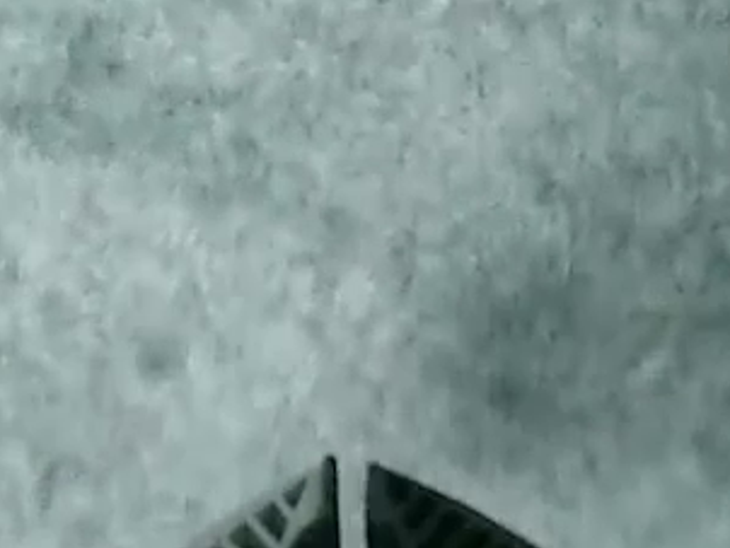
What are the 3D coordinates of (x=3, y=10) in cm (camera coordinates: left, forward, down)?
(4.9, 15.4, -3.6)

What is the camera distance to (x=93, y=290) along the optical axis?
6.26 inches

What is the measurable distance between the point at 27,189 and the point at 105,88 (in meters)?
0.018

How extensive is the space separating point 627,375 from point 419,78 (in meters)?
0.051

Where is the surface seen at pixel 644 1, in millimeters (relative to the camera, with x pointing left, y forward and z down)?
(-38, 147, -37)

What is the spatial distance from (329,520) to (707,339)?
0.210 feet

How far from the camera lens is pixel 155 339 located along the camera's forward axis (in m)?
0.159

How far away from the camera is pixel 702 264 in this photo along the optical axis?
15.1 cm

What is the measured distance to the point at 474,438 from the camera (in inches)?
6.19

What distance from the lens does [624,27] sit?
0.483 ft

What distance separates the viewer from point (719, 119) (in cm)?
14.8

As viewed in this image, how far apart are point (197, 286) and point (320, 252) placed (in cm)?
1.8

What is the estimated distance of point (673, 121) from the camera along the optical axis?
149mm

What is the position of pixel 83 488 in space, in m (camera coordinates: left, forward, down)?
(0.041, 0.164, 0.032)

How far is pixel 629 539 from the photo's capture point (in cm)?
15.8

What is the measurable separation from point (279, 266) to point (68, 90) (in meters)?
0.037

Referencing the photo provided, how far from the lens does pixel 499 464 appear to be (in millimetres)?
158
